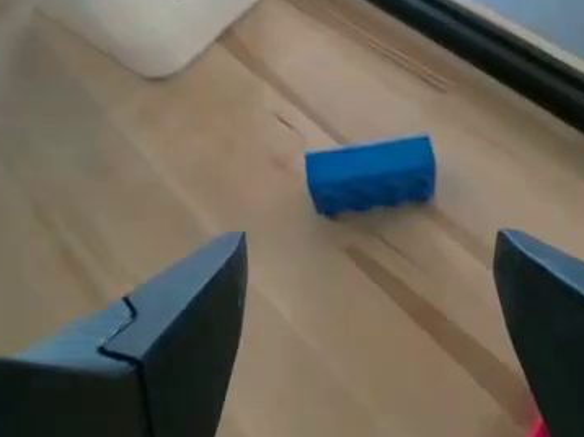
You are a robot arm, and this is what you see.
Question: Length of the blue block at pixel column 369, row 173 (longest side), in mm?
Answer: 63mm or so.

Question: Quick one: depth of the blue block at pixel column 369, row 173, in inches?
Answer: The camera is 10.1in from the blue block at pixel column 369, row 173.

